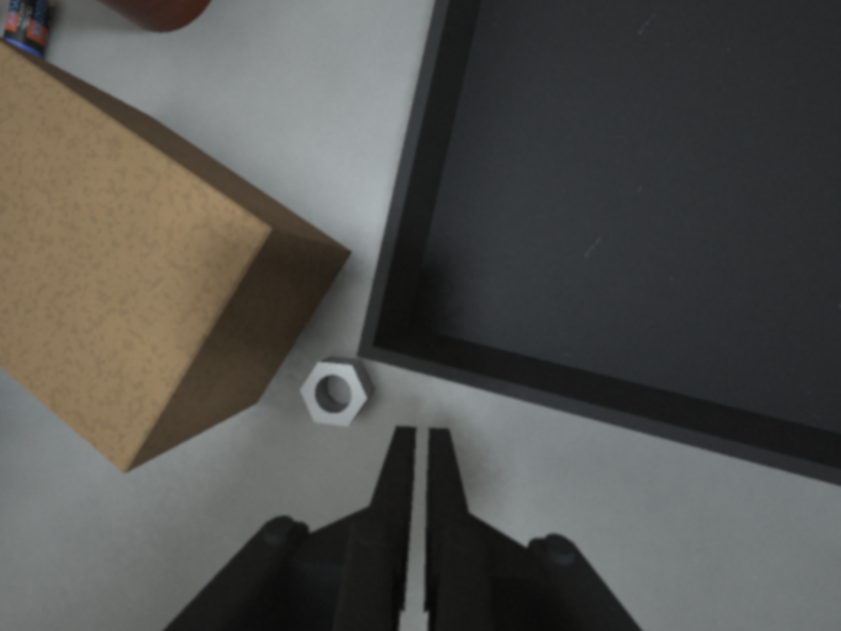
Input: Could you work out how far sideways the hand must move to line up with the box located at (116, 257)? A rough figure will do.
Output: 9 cm to the left.
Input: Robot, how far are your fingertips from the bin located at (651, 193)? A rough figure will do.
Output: 13 cm.
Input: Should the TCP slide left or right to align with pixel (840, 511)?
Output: Right.
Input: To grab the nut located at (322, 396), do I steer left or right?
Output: Left.
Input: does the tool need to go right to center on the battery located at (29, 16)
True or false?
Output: False.
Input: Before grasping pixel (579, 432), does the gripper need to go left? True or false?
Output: False.
